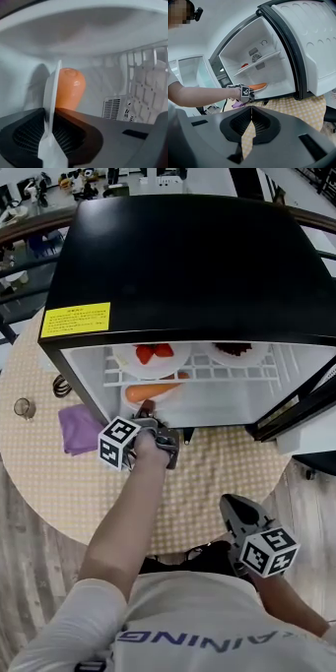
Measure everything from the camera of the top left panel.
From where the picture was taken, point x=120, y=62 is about 23.2 cm away.
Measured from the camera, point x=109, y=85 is 24.5 cm away.
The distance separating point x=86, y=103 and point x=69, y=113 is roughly 15.7 cm.
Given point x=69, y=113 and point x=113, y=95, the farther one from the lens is point x=113, y=95.
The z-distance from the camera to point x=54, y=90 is 9.4 cm.
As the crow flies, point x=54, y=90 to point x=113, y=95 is 20.1 cm.
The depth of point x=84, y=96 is 24.5 cm.
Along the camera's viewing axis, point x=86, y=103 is 25.0 cm out.
